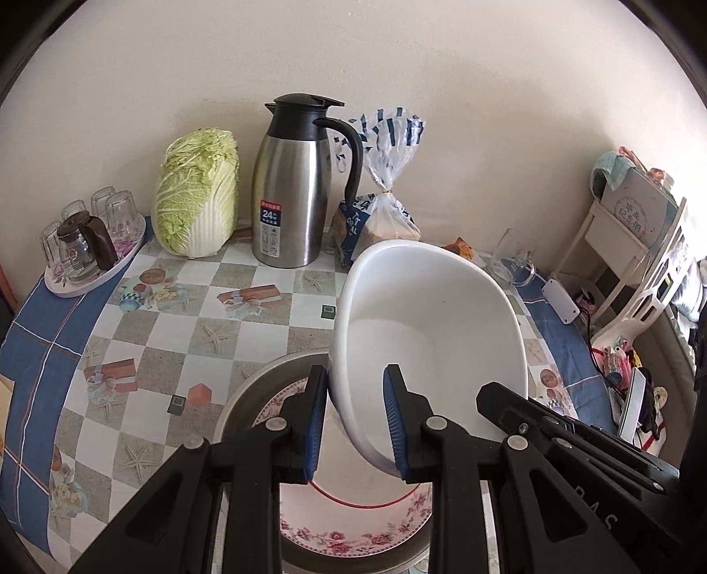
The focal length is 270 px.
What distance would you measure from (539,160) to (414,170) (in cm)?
31.4

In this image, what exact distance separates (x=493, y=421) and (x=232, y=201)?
0.420m

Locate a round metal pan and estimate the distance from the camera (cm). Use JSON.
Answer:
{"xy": [247, 393], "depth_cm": 22.2}

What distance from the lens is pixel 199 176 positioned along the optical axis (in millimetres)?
287

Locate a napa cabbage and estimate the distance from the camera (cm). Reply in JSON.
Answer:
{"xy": [199, 194], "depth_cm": 30.6}

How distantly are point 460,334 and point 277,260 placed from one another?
1.112 ft

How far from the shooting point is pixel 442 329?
0.158 m

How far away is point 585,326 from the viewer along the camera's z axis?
51.2cm

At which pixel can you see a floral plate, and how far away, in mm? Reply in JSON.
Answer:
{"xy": [353, 530], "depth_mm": 169}

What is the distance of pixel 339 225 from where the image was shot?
0.437m

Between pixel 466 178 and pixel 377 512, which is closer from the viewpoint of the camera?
pixel 377 512

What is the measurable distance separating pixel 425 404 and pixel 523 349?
0.244 feet

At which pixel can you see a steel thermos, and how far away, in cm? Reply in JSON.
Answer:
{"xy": [291, 194], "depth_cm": 35.1}

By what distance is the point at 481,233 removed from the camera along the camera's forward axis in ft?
1.915

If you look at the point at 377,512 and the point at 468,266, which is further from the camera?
the point at 377,512

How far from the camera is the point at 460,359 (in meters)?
0.150

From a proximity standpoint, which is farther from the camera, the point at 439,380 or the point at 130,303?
the point at 130,303

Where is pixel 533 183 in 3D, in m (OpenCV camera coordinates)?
(0.423, -0.281, 0.484)

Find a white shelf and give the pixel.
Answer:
(618, 247)

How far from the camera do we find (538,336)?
0.441m

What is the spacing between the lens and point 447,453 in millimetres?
61

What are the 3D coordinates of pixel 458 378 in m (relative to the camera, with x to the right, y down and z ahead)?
(0.063, 0.044, 0.147)

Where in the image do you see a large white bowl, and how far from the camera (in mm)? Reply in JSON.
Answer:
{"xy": [432, 318], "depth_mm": 158}
